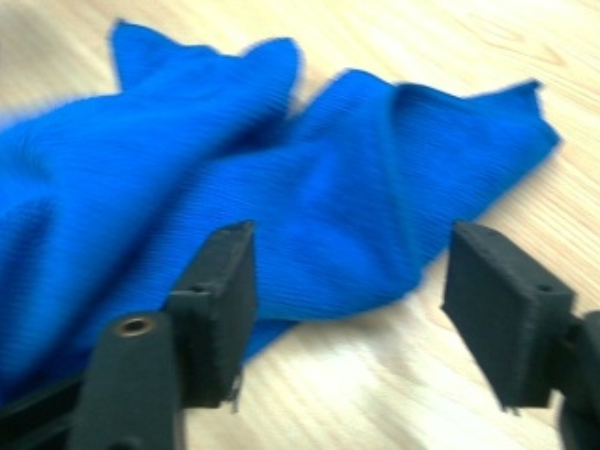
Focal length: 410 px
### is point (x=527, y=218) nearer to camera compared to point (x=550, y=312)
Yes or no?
No

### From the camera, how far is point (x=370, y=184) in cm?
Around 15.4 centimetres

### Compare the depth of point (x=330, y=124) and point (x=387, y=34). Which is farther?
Point (x=387, y=34)

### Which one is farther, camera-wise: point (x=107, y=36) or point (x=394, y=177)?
Point (x=107, y=36)

